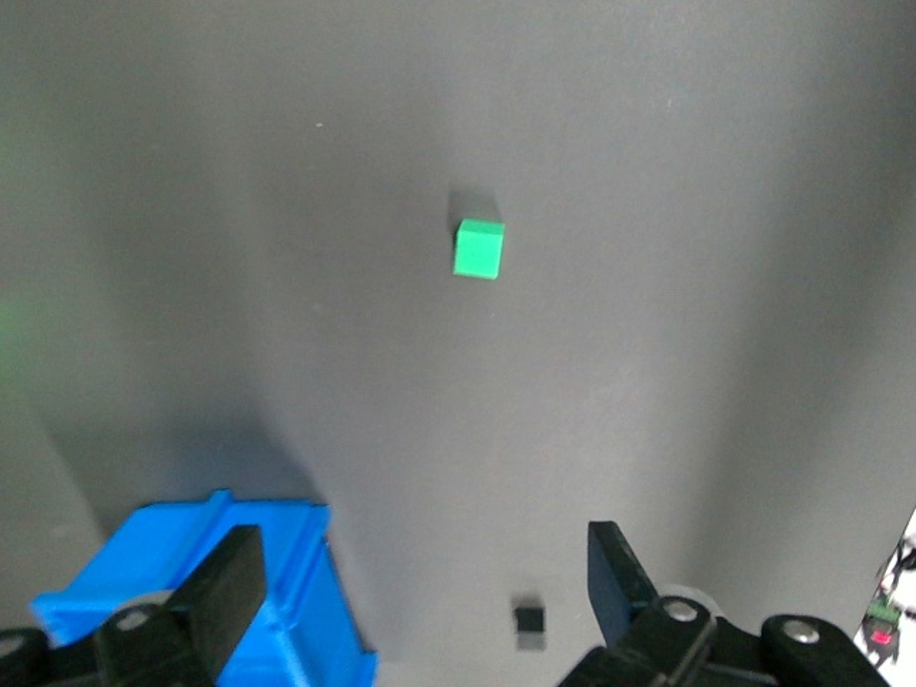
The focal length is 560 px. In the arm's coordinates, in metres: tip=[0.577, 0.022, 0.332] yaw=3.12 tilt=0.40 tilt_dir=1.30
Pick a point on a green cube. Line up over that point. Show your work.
Green cube: at (478, 244)
Spot straight below the gripper: (488, 249)
Error right in the image ~ -0.008 m
Error up in the image ~ 0.005 m
Image right, in the arm's axes = (cos(yaw), sin(yaw)) = (cos(3.12), sin(3.12)) = (-1.000, 0.022)
Image up, in the arm's axes = (-sin(yaw), cos(yaw)) = (-0.022, -1.000)
Move = error right * image right + error up * image up = -0.008 * (-1.000, 0.022) + 0.005 * (-0.022, -1.000) = (0.008, -0.005) m
New position = tip + move = (0.577, 0.022) + (0.008, -0.005) = (0.585, 0.017) m
Distance to move = sqrt(0.008**2 + (-0.005)**2) = 0.009 m
Lined up to begin with (within 0.02 m)? 0.009 < 0.02, so yes
